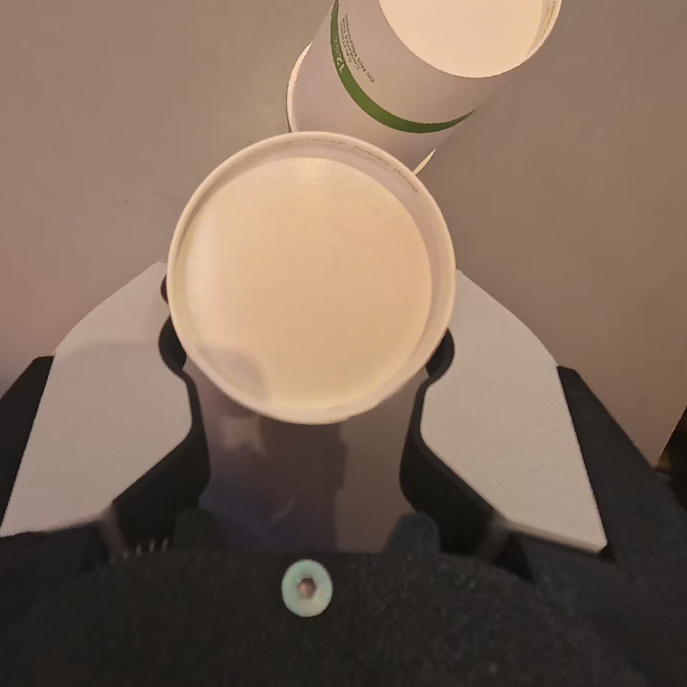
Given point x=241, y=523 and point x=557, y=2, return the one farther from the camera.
point x=241, y=523
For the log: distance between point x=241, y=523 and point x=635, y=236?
about 29.8 cm
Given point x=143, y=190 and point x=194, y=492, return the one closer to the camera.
point x=194, y=492
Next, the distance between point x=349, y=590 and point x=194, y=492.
about 3.5 cm
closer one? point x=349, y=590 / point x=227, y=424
point x=349, y=590
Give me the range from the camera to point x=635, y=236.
about 27.7 cm
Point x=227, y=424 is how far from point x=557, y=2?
about 22.9 cm
